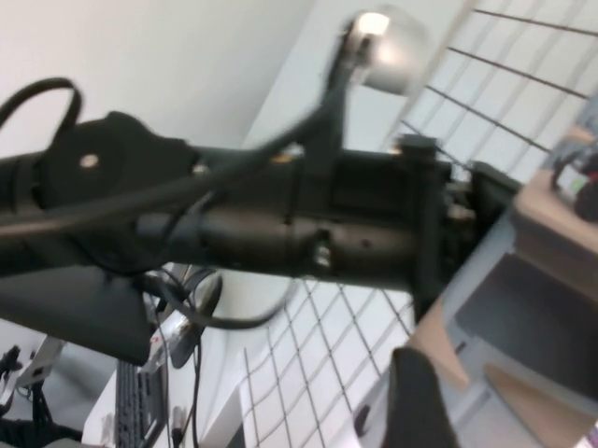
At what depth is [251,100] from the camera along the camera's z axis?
43.24 inches

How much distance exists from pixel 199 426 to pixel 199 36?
0.664m

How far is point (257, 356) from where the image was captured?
0.619 m

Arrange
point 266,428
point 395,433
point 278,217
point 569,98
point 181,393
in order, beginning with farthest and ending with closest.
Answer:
point 181,393, point 266,428, point 569,98, point 278,217, point 395,433

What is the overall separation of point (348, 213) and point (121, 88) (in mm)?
912

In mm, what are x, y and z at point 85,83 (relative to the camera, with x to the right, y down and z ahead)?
(-364, -263, 1002)

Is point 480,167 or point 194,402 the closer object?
point 480,167

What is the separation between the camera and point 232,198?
0.227 metres

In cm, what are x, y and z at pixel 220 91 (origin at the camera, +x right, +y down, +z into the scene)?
(-13.6, -26.7, 107.3)

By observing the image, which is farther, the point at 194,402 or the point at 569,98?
the point at 194,402

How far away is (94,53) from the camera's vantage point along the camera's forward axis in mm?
979

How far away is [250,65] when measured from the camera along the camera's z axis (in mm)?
1060

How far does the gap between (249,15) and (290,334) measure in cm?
65.2

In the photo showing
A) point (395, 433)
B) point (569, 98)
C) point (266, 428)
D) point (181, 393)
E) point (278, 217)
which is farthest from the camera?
point (181, 393)

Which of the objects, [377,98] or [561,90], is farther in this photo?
[377,98]

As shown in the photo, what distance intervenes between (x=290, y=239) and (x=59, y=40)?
894mm

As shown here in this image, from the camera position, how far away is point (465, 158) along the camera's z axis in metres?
0.445

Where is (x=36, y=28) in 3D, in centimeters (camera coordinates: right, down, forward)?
(-41.9, -33.6, 93.4)

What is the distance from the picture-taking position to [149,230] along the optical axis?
0.794ft

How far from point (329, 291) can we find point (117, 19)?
672 mm

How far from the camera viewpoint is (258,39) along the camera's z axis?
103.3 centimetres

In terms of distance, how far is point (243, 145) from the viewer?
1065 mm
